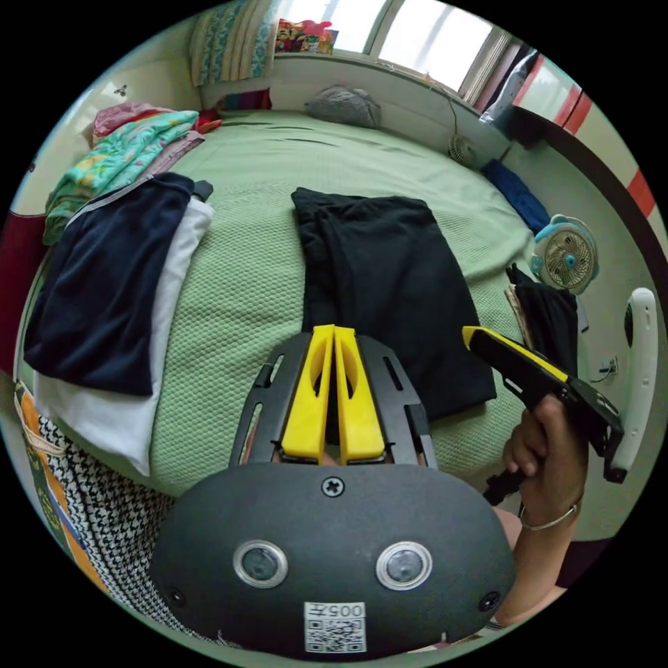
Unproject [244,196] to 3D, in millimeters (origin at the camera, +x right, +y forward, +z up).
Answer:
(-175, 288, 269)

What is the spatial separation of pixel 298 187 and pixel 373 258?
21.2cm

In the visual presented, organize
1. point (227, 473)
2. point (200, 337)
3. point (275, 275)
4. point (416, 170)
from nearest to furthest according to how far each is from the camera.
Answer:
point (227, 473)
point (200, 337)
point (275, 275)
point (416, 170)

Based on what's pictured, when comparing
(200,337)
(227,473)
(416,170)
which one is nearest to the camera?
(227,473)

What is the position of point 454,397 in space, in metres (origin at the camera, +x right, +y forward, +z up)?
(0.159, 0.229, -0.080)

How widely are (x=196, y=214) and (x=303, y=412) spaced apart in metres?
0.304

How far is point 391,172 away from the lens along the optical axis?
1.464 feet

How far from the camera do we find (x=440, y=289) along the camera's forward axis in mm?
285

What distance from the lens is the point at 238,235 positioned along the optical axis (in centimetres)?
25.0

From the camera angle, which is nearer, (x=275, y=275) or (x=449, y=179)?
(x=275, y=275)

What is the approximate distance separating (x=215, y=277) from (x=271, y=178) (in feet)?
0.913

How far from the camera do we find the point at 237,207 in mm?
273

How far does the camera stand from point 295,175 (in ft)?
1.108

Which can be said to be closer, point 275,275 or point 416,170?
point 275,275

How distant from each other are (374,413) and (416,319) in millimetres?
220

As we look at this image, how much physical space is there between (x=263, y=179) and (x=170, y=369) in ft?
1.310

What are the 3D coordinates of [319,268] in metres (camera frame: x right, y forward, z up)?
(-0.023, 0.245, 0.092)

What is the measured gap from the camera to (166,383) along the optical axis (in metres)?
0.183

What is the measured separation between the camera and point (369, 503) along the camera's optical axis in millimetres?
43

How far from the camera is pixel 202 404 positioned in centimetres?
18.9

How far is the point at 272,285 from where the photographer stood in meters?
0.238

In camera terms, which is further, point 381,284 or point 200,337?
point 381,284

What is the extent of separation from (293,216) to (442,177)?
72.8 cm
